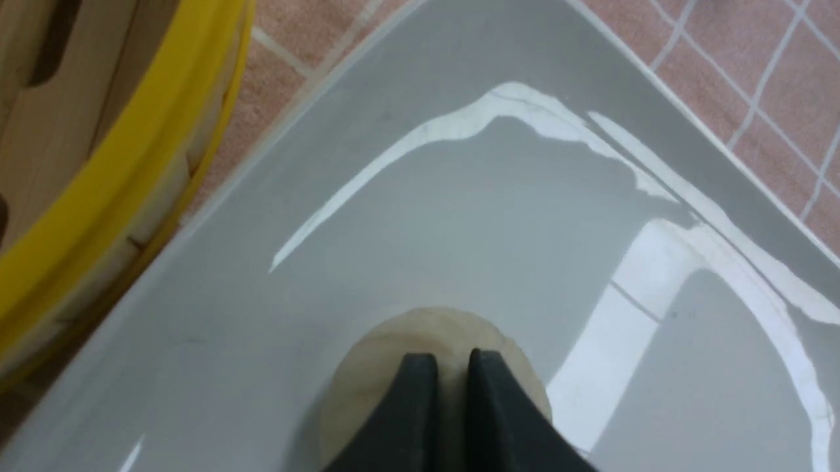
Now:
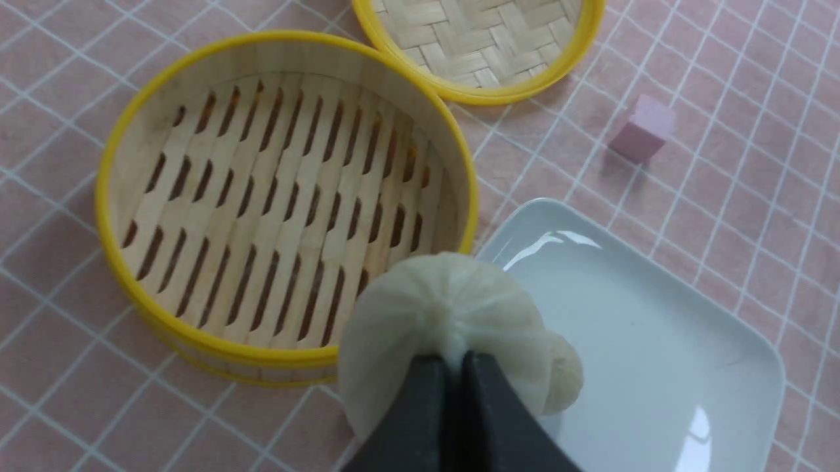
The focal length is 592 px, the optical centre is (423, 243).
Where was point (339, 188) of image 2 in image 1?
out of view
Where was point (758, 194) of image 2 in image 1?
out of view
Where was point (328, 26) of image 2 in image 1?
out of view
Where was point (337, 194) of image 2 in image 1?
out of view
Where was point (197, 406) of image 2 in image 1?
out of view
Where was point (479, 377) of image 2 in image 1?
on the gripper
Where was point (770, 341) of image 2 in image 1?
out of view
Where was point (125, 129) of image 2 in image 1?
out of view
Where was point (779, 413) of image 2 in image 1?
out of view
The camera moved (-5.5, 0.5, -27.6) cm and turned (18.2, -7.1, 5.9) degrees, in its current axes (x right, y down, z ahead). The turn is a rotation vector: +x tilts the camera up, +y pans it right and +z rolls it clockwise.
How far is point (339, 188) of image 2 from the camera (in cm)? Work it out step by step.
Match in image 1: out of view, so can't triangulate
Depth ≈ 39.5 cm
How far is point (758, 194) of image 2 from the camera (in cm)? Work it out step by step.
Match in image 1: out of view, so can't triangulate
Depth ≈ 49.7 cm
